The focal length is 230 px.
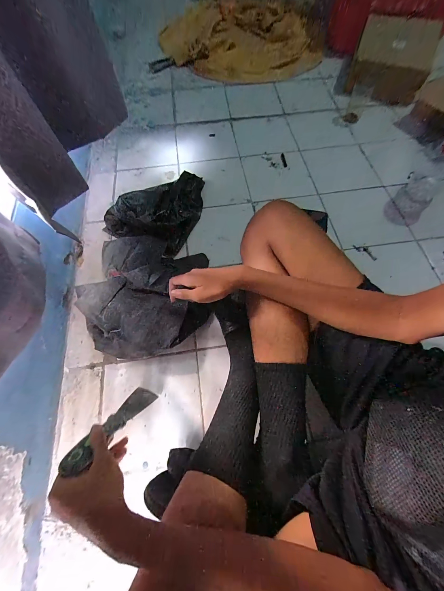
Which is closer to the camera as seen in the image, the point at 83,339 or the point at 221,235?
the point at 83,339

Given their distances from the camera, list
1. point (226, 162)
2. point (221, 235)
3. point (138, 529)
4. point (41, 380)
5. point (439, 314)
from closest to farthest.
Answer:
point (138, 529) → point (439, 314) → point (41, 380) → point (221, 235) → point (226, 162)

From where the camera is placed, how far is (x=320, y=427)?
371 millimetres

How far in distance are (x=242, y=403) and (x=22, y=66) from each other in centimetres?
105.6

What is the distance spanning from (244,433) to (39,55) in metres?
1.056

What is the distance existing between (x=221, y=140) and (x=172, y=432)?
3.048ft

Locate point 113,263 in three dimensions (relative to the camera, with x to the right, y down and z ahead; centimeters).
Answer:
(-27.0, -7.9, 58.1)

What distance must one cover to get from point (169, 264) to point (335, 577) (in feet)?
1.834

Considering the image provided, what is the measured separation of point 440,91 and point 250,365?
1.107m

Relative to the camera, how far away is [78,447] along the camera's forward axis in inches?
12.48

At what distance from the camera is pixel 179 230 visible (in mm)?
614

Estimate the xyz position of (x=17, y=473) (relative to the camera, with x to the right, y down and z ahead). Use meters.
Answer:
(-0.318, 0.276, 0.363)

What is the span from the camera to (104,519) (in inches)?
10.41

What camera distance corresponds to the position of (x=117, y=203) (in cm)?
60.2

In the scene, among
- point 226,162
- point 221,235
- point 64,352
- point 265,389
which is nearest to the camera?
point 265,389

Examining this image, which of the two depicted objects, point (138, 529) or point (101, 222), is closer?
point (138, 529)

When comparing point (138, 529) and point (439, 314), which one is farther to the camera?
point (439, 314)

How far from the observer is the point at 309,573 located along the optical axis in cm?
24.3

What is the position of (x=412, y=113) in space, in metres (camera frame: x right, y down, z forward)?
(0.664, -0.636, 0.818)

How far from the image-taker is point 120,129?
819 millimetres

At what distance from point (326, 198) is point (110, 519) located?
2.761ft

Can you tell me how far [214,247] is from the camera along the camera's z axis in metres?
0.627

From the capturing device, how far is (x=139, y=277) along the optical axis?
0.519 metres
